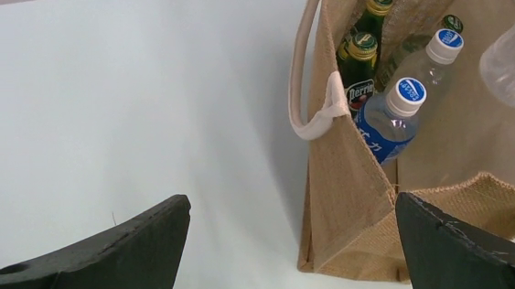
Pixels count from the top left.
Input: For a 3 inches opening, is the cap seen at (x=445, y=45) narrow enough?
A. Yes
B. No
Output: A
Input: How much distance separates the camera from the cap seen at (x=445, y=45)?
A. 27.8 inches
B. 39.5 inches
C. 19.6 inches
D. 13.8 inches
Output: D
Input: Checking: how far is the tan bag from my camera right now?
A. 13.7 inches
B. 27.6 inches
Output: A
